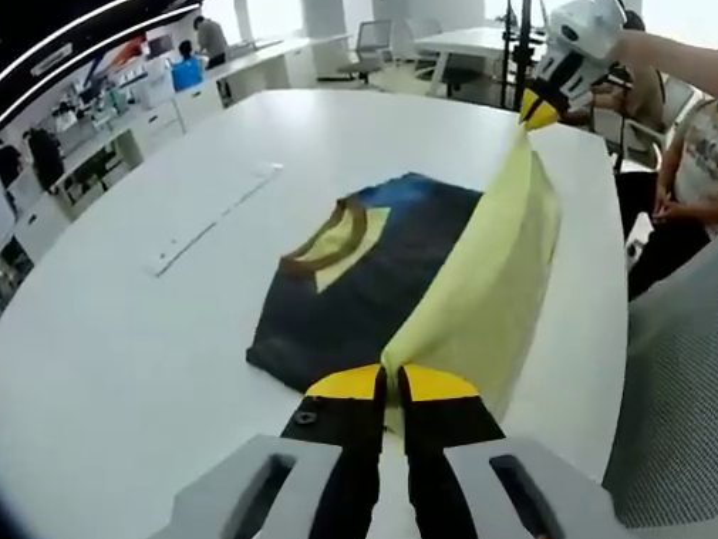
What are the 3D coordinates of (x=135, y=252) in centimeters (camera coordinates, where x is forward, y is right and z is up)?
(43.7, -40.8, 1.9)

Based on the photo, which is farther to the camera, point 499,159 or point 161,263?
point 499,159

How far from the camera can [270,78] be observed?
261.6 centimetres

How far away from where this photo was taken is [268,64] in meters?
2.481

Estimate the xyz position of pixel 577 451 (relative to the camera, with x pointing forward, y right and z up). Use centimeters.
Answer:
(16.6, 17.3, -15.9)

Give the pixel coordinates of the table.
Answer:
(120,370)

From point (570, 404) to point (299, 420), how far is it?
242mm

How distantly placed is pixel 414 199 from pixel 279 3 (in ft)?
18.314

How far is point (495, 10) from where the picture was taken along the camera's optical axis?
2.675 m

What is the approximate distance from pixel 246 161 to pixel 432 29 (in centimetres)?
258.2

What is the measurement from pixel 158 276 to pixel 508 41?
193.1 centimetres

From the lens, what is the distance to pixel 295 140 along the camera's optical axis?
61.0 cm

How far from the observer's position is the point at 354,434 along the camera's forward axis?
73 mm

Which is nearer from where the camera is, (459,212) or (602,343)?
(602,343)

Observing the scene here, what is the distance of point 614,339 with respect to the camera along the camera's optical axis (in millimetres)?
218

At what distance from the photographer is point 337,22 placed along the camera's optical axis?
302.0 centimetres

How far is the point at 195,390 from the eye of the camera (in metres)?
0.263

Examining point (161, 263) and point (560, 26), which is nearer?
point (560, 26)
